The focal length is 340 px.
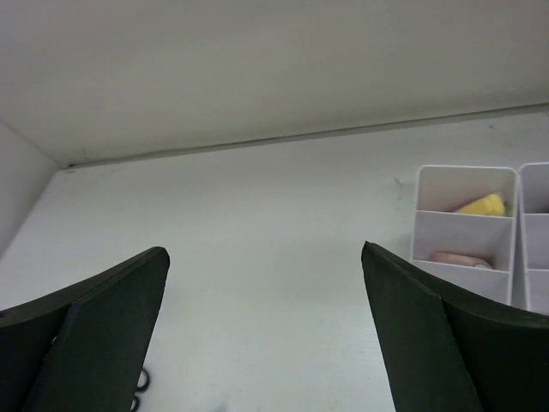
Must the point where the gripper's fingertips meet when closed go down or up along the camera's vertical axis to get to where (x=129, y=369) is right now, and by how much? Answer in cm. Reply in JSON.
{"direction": "down", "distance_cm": 3.4}

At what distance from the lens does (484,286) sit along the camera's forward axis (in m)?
0.362

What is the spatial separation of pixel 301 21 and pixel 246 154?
0.879ft

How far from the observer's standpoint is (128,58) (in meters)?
0.589

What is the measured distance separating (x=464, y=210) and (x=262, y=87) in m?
0.393

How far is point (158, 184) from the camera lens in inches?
28.09

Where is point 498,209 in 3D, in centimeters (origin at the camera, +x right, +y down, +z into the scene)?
(23.0, 0.1, 34.7)

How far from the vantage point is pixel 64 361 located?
7.7 centimetres

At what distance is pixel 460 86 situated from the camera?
1.785ft

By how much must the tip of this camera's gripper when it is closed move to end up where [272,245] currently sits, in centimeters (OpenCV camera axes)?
(-0.1, 3.9, 39.3)

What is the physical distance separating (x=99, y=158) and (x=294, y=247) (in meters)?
0.612

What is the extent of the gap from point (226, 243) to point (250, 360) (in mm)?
195

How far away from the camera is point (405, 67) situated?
52.9cm

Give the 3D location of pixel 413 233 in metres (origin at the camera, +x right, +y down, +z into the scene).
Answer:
(0.151, 0.027, 0.371)

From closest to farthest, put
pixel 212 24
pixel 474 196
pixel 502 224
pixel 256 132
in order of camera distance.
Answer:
pixel 502 224, pixel 474 196, pixel 212 24, pixel 256 132

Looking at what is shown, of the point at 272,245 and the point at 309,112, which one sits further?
the point at 309,112

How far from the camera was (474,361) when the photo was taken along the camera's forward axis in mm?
65

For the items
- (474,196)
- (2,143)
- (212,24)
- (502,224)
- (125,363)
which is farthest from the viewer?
(2,143)

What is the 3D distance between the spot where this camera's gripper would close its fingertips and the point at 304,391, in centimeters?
33.4

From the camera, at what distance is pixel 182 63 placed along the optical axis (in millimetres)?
582

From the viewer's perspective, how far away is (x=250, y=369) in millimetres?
445

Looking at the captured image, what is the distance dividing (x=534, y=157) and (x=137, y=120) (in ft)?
2.364

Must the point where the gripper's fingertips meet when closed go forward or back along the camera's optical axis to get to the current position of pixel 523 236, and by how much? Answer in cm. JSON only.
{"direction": "forward", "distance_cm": 18.2}

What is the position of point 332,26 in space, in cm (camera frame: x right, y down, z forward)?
(8.2, -26.5, 49.0)

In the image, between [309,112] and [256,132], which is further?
[256,132]

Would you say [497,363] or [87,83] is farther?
[87,83]

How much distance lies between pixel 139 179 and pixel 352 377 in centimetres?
58.0
